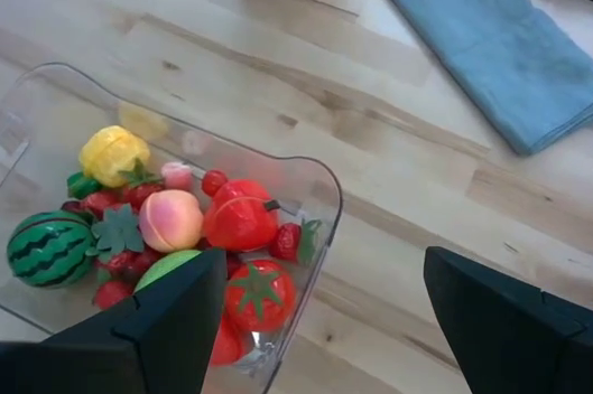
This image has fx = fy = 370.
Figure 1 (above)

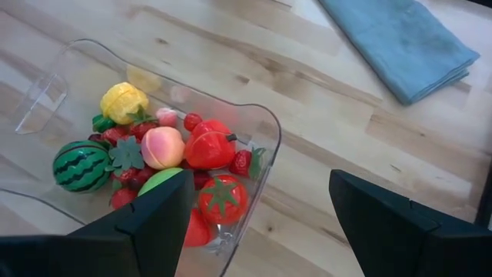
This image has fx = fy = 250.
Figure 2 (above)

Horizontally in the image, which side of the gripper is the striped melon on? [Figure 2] left
